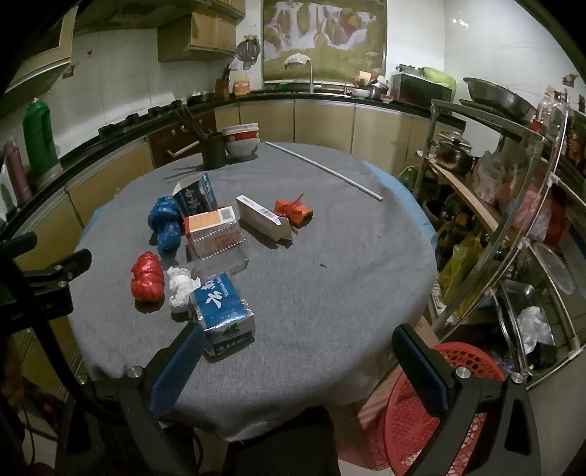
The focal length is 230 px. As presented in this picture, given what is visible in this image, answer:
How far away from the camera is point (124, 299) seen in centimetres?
26.8

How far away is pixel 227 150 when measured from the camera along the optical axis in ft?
2.010

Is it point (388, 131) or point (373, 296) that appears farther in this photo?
point (388, 131)

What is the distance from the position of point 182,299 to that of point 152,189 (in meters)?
0.492

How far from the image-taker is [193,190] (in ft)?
1.129

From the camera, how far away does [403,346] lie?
3.55 inches

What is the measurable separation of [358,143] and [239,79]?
133.1 cm

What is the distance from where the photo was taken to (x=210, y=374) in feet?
0.672

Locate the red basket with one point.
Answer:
(465, 363)

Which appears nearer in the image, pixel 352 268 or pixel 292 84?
pixel 352 268

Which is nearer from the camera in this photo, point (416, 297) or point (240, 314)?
point (240, 314)

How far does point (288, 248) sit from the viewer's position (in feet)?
1.146

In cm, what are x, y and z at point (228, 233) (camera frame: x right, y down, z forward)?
(-10.5, -3.8, 33.6)

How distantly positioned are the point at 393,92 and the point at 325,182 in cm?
158.8

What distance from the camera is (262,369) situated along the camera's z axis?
21.3 centimetres

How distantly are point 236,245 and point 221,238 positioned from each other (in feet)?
0.097

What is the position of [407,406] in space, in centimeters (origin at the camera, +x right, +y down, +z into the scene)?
(18.6, 24.9, 28.3)

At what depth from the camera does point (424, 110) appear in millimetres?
1224
